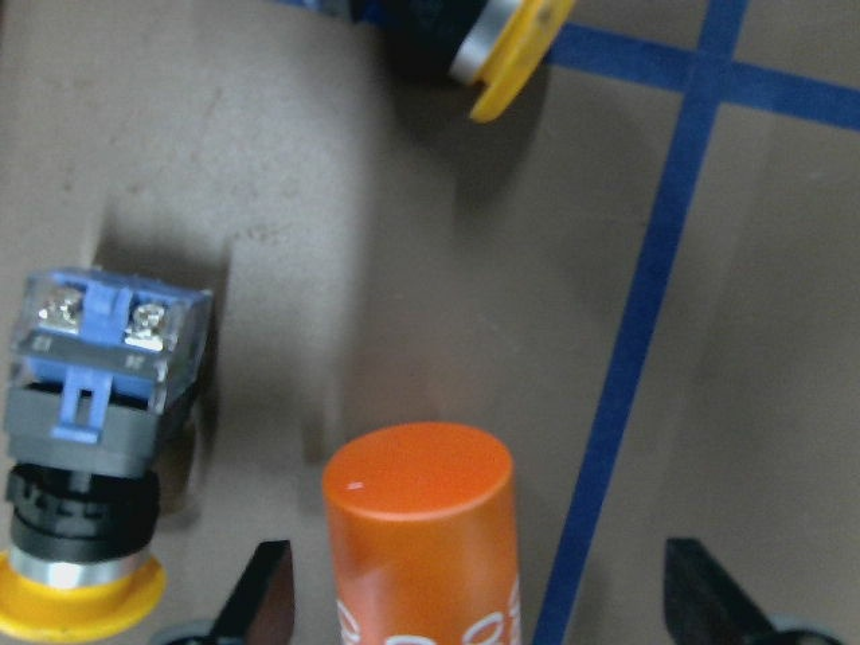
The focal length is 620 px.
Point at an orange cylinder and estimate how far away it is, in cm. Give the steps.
Pixel: (419, 493)
Edges: (330, 540), (514, 531)
Size in pixels = √((514 − 330)² + (540 − 531)²) = 184 px
Actual size ≈ 4.3 cm
Depth = focal length × actual size / size in pixels = 620 × 4.3 / 184 = 14.5 cm
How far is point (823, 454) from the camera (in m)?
0.190
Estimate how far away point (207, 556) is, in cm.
17.6
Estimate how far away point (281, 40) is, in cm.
14.0
